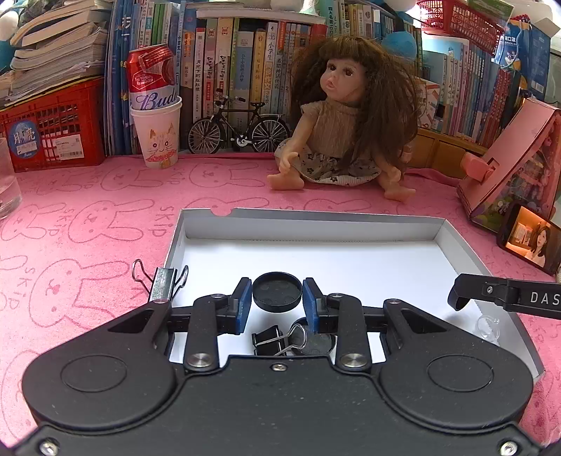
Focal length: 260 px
Input: Checking: how far is point (186, 189) from my camera right now?
Output: 319 millimeters
Input: Checking: how far is point (259, 192) from my camera right now?
Output: 332 millimeters
Input: Checking: how far is point (126, 268) from my camera right now?
Output: 202 millimeters
Input: Checking: how far is point (173, 180) from my camera right now?
Output: 334 millimeters
